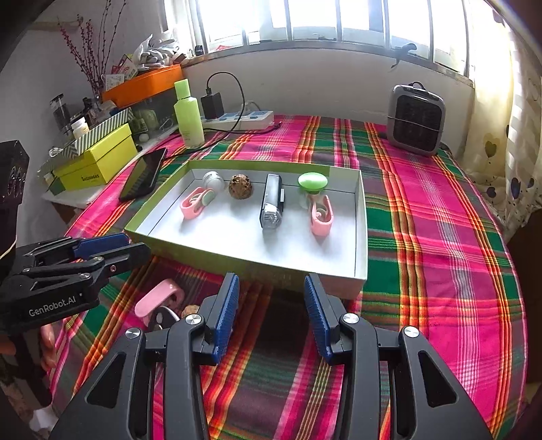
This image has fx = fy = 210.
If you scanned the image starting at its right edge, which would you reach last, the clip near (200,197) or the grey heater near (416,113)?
the clip
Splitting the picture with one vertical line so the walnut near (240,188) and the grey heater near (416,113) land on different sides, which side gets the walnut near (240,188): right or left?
left
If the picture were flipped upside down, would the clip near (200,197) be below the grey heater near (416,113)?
no
